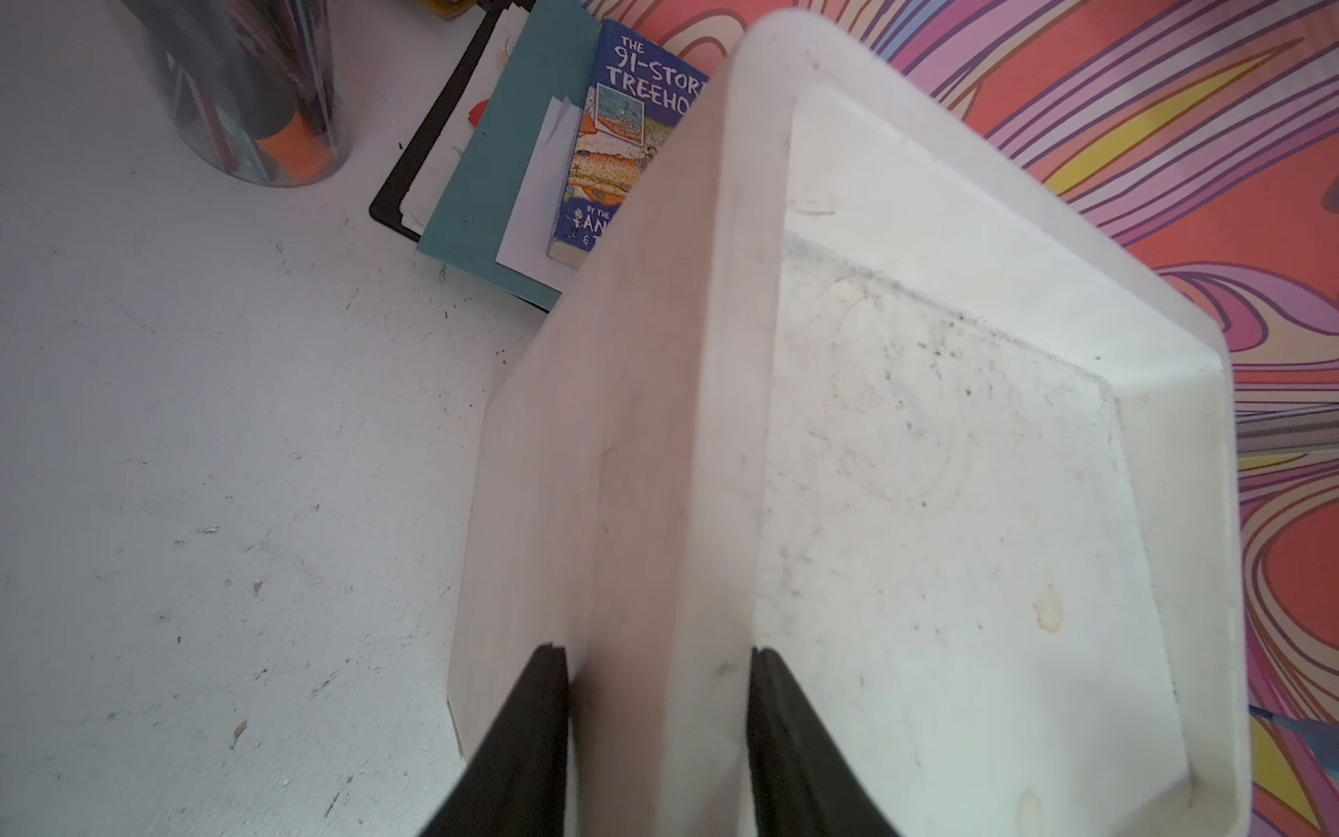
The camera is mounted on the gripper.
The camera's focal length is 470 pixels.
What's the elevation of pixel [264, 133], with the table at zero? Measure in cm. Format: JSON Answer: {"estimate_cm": 3.6}
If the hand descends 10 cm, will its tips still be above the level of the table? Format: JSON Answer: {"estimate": true}
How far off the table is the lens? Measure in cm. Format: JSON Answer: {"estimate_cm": 32.4}
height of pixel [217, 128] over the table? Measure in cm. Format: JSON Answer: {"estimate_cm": 3.1}
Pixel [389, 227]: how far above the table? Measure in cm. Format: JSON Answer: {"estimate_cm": 0.0}
